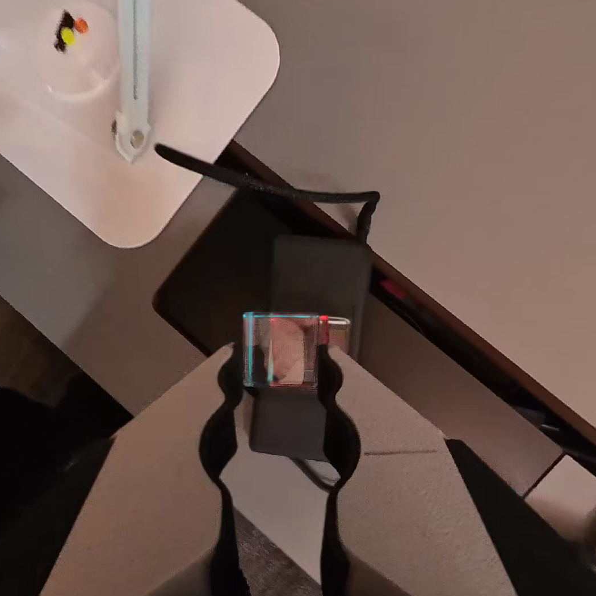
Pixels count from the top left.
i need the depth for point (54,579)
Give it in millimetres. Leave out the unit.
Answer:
59
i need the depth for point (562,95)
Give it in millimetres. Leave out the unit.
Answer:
299
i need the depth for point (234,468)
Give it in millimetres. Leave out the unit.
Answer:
275
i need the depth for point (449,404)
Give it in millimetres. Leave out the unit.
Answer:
270
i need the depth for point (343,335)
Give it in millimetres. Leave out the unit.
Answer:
231
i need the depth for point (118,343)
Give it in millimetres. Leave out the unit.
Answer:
299
